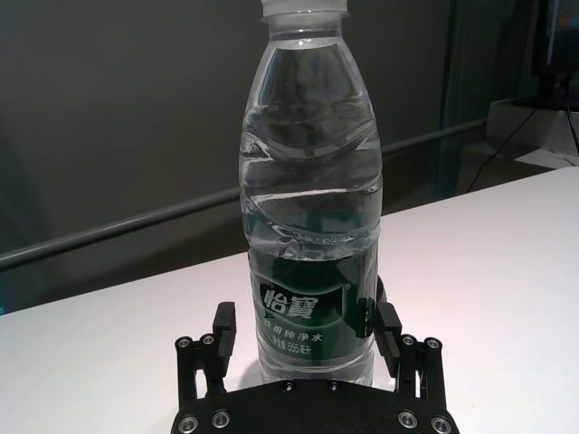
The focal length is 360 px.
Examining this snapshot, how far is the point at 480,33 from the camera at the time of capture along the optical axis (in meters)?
1.037

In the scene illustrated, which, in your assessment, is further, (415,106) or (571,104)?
(415,106)

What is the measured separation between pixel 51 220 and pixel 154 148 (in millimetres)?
244

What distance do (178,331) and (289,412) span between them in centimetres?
20.4

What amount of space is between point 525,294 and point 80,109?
2.399 feet

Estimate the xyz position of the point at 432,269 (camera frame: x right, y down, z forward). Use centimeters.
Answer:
(13.9, 5.1, 33.6)

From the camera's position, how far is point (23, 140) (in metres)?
0.626

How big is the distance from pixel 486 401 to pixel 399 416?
0.149 metres

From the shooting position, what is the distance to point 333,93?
0.383 feet

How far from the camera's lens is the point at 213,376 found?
0.137m

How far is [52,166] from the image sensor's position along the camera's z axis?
2.173 ft

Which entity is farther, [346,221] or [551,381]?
[551,381]

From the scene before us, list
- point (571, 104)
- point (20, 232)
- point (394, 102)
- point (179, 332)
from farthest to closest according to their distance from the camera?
point (394, 102) > point (571, 104) > point (20, 232) > point (179, 332)

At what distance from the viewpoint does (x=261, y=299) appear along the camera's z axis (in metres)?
0.152

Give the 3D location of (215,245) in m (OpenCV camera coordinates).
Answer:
(-0.180, 0.074, 0.901)

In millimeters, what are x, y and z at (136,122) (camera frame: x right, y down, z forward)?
(-301, -188, 706)

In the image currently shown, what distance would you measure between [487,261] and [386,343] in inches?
9.78

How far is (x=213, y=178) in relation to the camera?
83.5cm

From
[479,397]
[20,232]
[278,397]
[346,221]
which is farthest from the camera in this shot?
[20,232]

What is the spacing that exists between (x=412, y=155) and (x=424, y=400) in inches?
44.05

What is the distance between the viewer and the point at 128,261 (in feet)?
2.637

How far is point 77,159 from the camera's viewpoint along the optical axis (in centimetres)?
67.8

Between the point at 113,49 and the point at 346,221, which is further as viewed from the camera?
the point at 113,49
